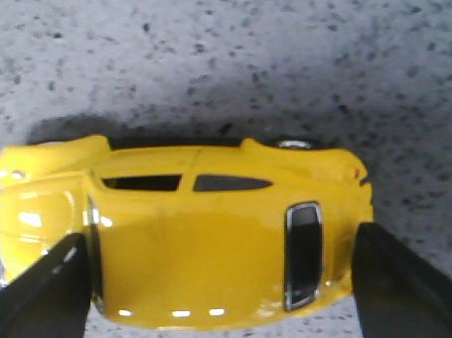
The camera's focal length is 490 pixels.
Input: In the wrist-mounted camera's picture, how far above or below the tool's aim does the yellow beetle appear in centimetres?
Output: Up by 1.1 cm.
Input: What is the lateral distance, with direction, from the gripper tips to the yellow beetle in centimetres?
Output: Left by 0.5 cm.
